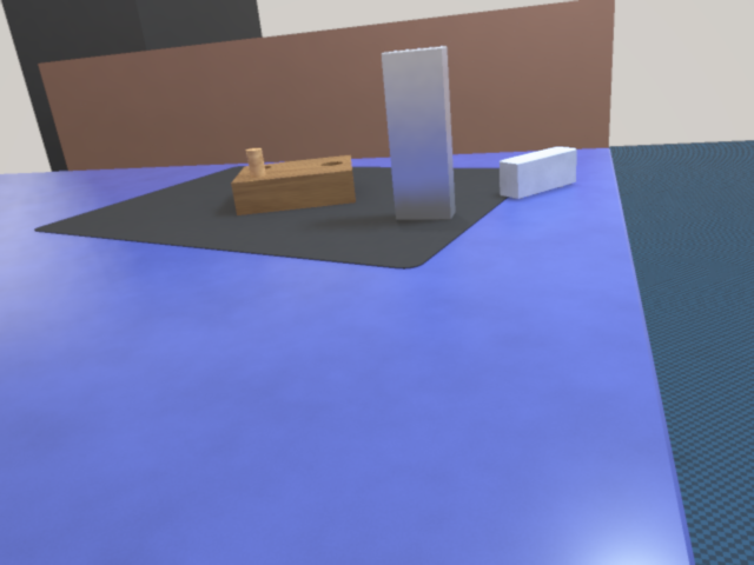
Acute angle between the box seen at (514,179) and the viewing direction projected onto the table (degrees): 59
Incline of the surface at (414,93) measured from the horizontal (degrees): 90
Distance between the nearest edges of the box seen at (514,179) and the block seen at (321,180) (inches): 5.5
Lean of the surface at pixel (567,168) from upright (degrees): 0
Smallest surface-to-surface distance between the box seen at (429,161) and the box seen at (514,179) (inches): 2.5
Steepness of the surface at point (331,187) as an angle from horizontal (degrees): 90
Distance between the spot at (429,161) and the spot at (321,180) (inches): 5.3
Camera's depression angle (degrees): 21
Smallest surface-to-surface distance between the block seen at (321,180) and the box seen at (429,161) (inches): 2.9
